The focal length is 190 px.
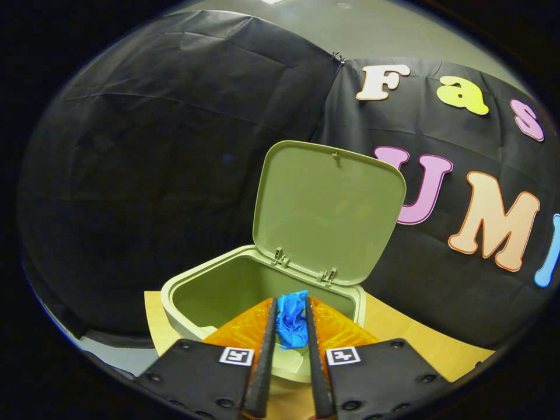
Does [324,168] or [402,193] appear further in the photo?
[324,168]

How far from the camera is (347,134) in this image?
848 millimetres

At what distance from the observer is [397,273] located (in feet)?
1.862

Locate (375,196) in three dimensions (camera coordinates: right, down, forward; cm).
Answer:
(10.6, -1.9, 19.5)

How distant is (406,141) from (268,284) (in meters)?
0.760

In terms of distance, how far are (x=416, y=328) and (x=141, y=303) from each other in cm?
140.3

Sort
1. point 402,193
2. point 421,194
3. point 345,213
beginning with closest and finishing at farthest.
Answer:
point 402,193
point 345,213
point 421,194

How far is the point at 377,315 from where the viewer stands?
47.4cm

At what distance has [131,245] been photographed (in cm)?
73.3

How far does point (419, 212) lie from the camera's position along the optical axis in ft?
1.770

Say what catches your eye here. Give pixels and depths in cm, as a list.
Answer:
- blue crumpled paper (293, 320): 11.0 cm

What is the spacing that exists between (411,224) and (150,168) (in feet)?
3.620

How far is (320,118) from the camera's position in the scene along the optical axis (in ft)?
3.224

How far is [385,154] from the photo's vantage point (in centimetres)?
67.5

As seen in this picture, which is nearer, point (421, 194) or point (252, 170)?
point (421, 194)

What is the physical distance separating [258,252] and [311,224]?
10.1 cm

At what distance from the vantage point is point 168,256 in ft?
2.781

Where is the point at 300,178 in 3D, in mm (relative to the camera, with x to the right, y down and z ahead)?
(26, -45, 237)
